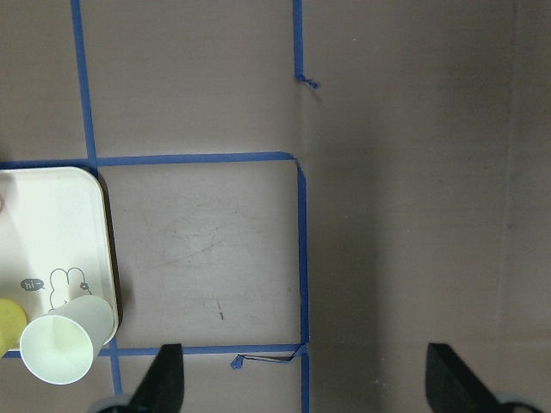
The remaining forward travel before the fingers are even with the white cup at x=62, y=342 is 286 millimetres.
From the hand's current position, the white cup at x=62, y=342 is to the left.
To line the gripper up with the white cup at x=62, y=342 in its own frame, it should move 264 millimetres to the left and 131 millimetres down.
